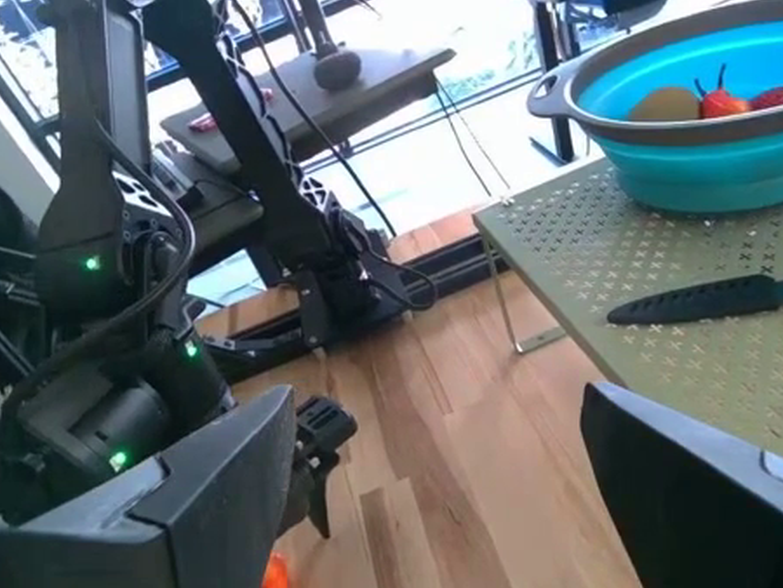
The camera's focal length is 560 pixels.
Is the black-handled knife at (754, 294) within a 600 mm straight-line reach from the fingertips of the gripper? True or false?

true

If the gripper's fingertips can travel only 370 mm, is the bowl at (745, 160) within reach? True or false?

true

